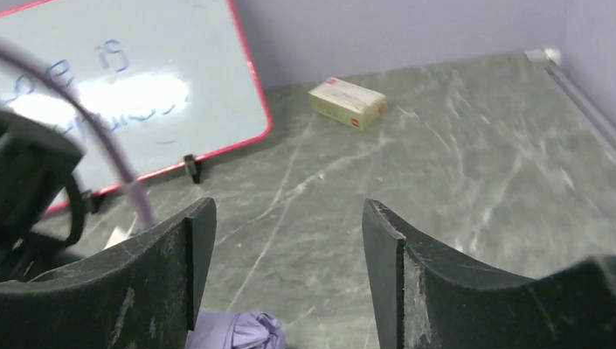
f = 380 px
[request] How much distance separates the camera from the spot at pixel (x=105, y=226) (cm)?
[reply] 52.1 cm
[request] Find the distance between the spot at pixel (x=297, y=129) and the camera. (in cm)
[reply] 59.9 cm
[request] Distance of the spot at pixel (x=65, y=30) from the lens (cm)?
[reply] 53.7 cm
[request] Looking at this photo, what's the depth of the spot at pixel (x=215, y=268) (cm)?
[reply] 43.1 cm
